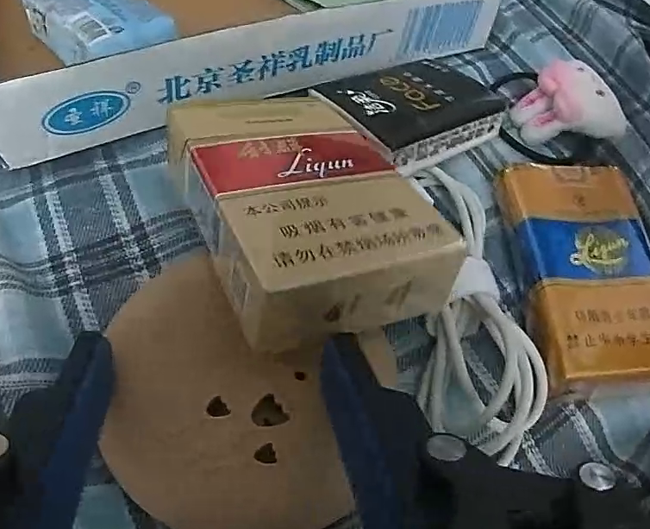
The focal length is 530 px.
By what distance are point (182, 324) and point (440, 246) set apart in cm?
6.7

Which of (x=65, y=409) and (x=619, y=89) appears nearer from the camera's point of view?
(x=65, y=409)

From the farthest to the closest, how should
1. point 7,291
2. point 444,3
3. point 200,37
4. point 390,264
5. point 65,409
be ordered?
1. point 444,3
2. point 200,37
3. point 7,291
4. point 390,264
5. point 65,409

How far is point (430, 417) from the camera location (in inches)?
5.73

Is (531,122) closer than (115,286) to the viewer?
No

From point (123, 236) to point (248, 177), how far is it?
0.181 feet

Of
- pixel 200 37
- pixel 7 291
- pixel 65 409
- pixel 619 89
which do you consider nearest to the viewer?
pixel 65 409

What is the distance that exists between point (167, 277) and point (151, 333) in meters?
0.017

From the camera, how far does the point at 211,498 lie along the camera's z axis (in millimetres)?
112

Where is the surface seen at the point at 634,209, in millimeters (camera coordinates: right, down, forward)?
(120, -17, 177)

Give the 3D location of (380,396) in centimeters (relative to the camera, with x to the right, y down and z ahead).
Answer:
(1.1, 2.5, 9.7)

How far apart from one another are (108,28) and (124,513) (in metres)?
0.173

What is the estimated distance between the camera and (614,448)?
14.9 cm

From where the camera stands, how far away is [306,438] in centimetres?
12.2

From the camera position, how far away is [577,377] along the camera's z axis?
14.0 cm

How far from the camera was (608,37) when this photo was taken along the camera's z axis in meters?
0.264

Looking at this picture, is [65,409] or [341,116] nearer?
[65,409]

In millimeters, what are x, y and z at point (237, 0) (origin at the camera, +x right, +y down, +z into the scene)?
(-41, -136, 247)

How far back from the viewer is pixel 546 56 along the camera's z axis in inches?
10.47

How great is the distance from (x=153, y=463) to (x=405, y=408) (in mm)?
61

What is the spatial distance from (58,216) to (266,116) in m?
0.078

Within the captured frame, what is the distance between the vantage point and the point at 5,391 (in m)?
0.125

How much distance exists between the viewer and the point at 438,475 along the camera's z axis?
0.076m
